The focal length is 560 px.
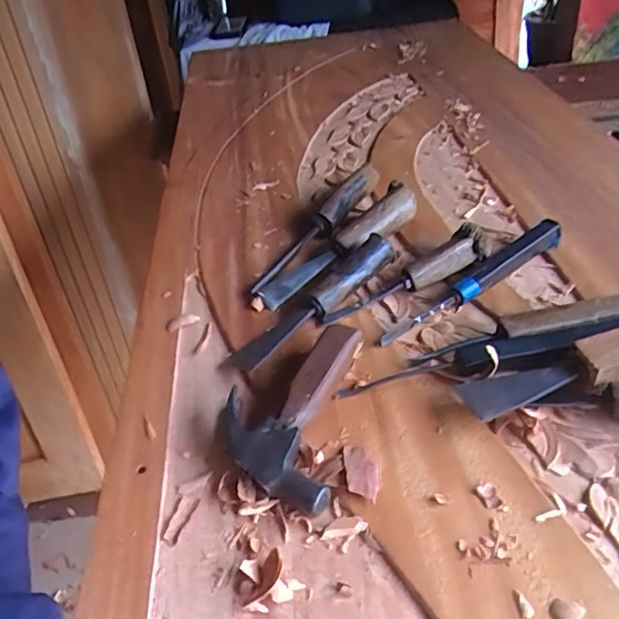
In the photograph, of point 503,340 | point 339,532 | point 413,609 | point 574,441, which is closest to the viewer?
point 413,609

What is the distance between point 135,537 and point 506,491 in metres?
0.241

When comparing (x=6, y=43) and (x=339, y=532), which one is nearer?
(x=339, y=532)

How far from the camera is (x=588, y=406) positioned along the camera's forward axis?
40.2 cm

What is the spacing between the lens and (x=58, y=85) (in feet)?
3.481

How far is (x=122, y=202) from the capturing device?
120.0 centimetres

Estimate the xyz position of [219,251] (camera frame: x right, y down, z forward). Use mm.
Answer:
(-98, -63, 606)

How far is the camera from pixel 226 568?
0.344 m

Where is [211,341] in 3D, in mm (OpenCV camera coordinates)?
(-88, 29, 502)

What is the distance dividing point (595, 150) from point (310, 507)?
1.778ft

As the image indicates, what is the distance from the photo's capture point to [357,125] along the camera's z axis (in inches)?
32.28

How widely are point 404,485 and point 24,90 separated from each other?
107.0 cm

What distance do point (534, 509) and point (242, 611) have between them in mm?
190

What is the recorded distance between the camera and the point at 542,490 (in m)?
0.364

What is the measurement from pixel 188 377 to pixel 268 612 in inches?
8.09

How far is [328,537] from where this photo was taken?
0.353m

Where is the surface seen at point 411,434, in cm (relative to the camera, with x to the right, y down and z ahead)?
(7.3, 9.0, 40.3)

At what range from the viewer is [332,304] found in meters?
0.500

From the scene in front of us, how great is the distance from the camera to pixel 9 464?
13.42 inches

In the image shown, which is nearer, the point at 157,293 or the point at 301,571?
the point at 301,571

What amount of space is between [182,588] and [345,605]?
99 millimetres

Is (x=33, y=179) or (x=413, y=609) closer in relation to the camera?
(x=413, y=609)

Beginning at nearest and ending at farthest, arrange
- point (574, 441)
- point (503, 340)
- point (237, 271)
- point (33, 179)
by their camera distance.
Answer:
point (574, 441) < point (503, 340) < point (237, 271) < point (33, 179)
